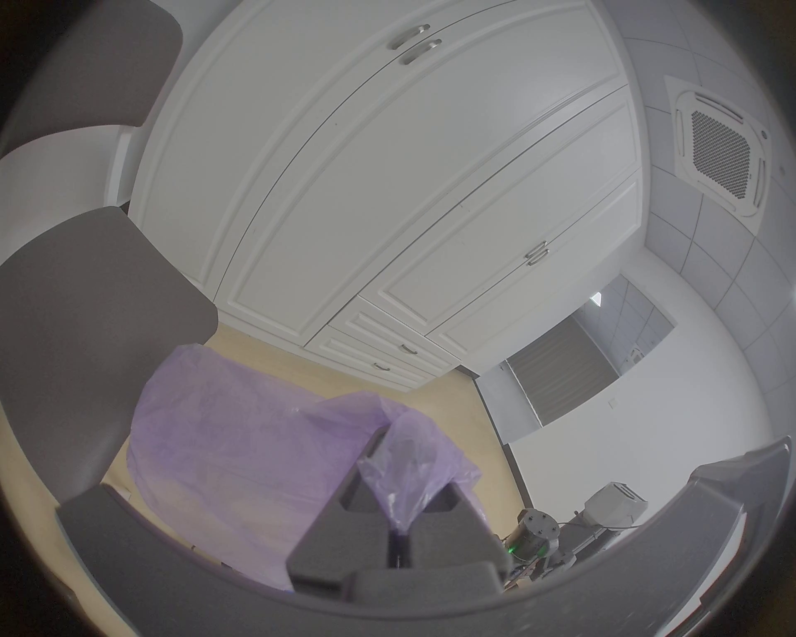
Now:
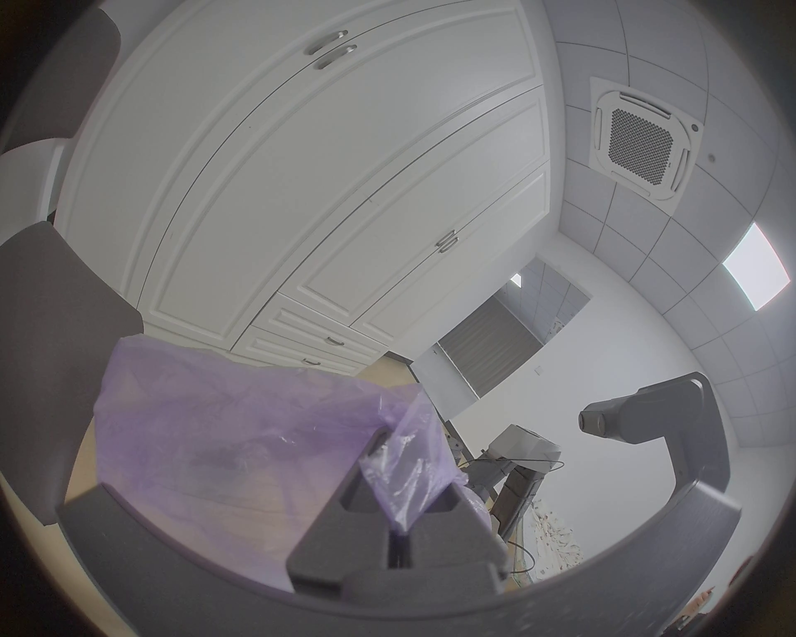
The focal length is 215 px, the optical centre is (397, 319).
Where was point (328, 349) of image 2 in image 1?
[400, 356]
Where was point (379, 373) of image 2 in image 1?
[445, 386]
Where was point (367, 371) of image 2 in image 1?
[433, 381]
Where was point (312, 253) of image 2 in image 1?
[397, 257]
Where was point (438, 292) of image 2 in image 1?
[520, 308]
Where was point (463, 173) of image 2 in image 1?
[557, 179]
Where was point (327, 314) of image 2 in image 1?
[405, 321]
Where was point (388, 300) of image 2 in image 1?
[468, 312]
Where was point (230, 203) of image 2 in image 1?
[316, 202]
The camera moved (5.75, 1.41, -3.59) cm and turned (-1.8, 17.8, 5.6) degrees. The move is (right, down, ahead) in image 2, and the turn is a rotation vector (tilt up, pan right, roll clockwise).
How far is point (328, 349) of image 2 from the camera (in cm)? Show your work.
Match in image 1: (400, 356)
Lens distortion: small
Without the rotation = (400, 356) rotated by (1.8, -17.8, -5.6) degrees = (335, 353)
Parallax in x = 335 - 328 = 7 px, too small to triangulate
Depth ≈ 105.5 cm
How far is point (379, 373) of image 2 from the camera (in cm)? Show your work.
Match in image 1: (445, 386)
Lens distortion: small
Without the rotation = (445, 386) rotated by (1.8, -17.8, -5.6) degrees = (383, 376)
Parallax in x = 383 - 379 = 4 px, too small to triangulate
Depth ≈ 203.8 cm
